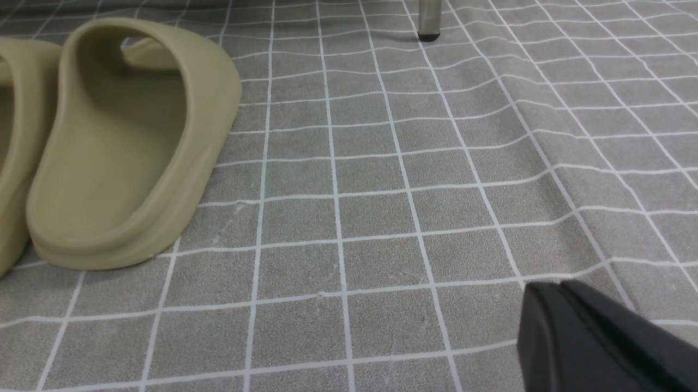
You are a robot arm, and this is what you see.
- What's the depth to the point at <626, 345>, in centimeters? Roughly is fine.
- approx. 9 centimeters
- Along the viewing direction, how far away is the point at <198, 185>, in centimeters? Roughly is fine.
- approx. 32 centimeters
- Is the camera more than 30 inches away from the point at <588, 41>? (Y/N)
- N
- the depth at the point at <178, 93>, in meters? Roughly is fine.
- approx. 0.39 meters
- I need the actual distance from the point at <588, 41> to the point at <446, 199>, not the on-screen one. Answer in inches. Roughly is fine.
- approx. 10 inches
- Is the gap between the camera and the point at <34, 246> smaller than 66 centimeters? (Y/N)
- Y
